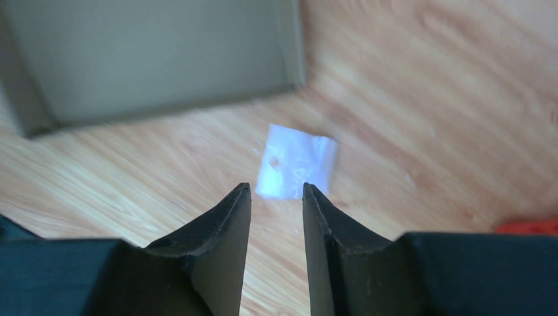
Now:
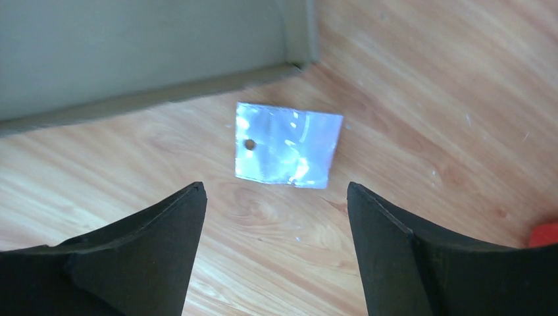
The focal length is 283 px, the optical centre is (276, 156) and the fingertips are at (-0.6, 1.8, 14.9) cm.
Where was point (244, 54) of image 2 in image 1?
[253, 77]
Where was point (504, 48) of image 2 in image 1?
[455, 80]
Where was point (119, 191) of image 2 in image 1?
[156, 183]
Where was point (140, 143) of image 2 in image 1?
[174, 144]
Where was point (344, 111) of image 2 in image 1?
[333, 125]
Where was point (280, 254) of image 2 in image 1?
[281, 245]
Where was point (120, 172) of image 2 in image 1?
[157, 167]
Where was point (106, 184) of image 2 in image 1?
[146, 176]
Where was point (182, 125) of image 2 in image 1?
[208, 131]
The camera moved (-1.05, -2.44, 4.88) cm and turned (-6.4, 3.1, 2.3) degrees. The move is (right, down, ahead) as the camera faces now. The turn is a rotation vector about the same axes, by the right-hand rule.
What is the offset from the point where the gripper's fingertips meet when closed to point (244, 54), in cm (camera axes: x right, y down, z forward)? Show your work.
Match in image 1: (253, 77)
Lens distortion: small, but the parallax is too slight for a reliable depth
Depth ≈ 16.4 cm
Right of the camera = (x - centre x) × depth / focal length = (244 - 276) × 16.4 / 283 = -1.9 cm
Down from the camera = (y - centre y) × depth / focal length = (54 - 156) × 16.4 / 283 = -5.9 cm
From the fingertips = (right, down, depth) - fingertips = (-1.9, -5.9, 16.4) - (-0.6, 1.8, 14.9) = (-1.3, -7.7, 1.5) cm
Between the fingers? no
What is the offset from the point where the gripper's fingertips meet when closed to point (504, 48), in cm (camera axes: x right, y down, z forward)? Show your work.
Match in image 1: (455, 80)
Lens distortion: small
With the camera's turn undone = (455, 80) rotated by (6.4, -3.1, -2.3) degrees = (437, 41)
Disparity in x = 437 - 504 = -67 px
Pixels from centre = 437 - 276 = 161 px
Depth = (focal length × move right - pixels from centre × move ahead) / disparity = (283 × (-1.05) - 161 × 4.88) / (-67) = (-297.15 - 785.68) / (-67) = -1082.83 / (-67) = 16.2 cm
Right of the camera ≈ 13.3 cm
Down from the camera ≈ -6.2 cm
From the fingertips = (right, down, depth) - fingertips = (13.3, -6.2, 16.2) - (-0.6, 1.8, 14.9) = (13.9, -8.0, 1.3) cm
Between the fingers? no
